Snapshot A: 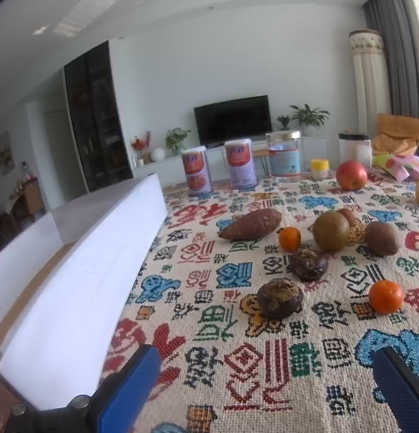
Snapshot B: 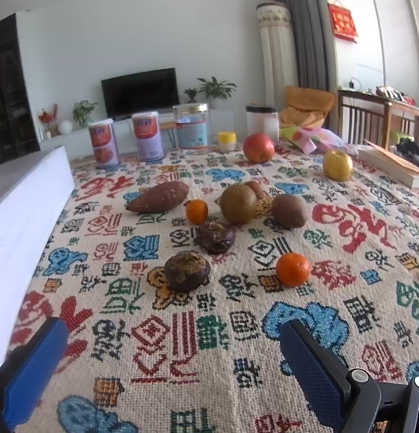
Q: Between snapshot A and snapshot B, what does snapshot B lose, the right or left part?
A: left
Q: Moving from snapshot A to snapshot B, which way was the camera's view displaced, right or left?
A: right
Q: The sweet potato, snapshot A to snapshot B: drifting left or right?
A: left
